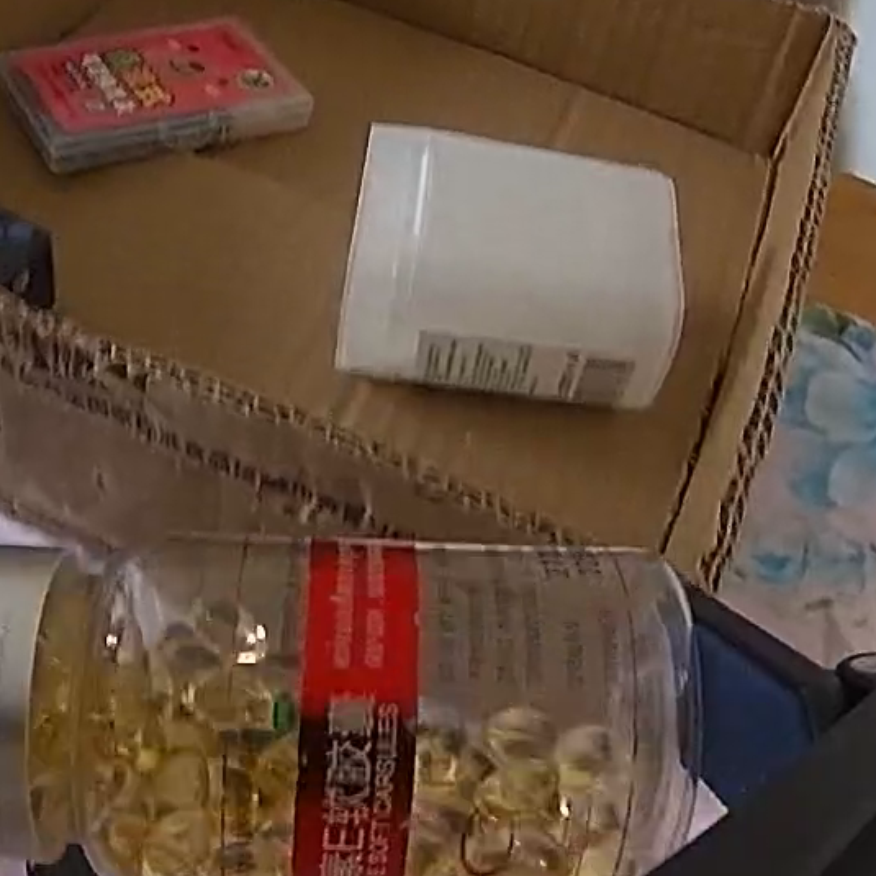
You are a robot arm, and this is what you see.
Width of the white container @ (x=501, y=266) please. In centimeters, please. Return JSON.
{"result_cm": 8.3}
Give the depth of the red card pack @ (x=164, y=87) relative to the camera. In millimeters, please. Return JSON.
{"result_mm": 378}
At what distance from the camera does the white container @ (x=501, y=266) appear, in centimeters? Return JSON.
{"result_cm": 29.1}
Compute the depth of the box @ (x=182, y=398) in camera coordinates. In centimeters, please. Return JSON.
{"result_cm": 23.5}
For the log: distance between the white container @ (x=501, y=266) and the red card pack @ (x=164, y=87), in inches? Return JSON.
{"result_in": 5.5}
